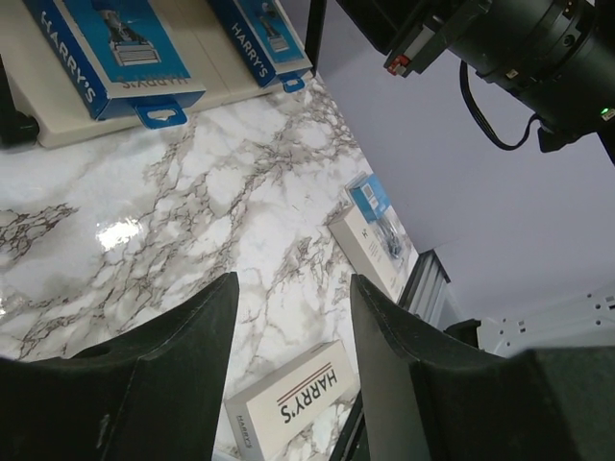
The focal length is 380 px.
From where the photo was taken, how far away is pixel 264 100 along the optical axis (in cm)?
56.9

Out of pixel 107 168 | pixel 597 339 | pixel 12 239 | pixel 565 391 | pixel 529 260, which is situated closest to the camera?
pixel 565 391

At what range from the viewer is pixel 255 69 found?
50.8 centimetres

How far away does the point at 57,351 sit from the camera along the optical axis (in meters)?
0.27

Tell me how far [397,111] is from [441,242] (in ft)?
1.01

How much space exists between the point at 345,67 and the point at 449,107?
0.726 ft

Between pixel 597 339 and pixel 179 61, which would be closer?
pixel 179 61

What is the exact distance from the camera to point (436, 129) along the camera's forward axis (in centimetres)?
74.6

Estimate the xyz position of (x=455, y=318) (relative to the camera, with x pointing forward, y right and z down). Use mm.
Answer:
(857, 331, 191)

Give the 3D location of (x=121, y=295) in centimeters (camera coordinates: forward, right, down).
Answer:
(32.0, -16.2, 5.2)

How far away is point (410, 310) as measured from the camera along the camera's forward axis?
71.1 centimetres

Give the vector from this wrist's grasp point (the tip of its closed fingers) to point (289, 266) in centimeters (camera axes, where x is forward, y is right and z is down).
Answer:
(34.5, -2.0, 2.2)

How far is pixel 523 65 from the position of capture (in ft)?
0.68

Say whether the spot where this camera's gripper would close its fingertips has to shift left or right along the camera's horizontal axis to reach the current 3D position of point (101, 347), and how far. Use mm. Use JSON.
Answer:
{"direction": "left", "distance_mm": 38}

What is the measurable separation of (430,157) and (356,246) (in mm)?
317

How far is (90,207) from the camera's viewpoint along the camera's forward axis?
32.4cm

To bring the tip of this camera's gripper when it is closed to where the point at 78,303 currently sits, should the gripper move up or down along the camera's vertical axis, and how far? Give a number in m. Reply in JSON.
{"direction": "down", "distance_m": 0.035}

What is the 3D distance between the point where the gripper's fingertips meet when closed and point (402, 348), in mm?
77

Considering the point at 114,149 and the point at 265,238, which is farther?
the point at 265,238

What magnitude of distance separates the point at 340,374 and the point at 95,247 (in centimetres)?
30.0

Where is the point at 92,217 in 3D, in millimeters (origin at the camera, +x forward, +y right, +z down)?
(322, -188, -15)

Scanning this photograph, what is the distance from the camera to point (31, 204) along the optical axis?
11.40 inches

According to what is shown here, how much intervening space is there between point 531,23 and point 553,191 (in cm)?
62.8

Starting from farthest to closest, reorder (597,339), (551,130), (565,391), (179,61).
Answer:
(597,339)
(179,61)
(551,130)
(565,391)

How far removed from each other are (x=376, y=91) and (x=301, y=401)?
611mm

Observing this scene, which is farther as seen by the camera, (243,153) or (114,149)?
(243,153)

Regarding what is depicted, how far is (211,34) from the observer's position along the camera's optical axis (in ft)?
1.58
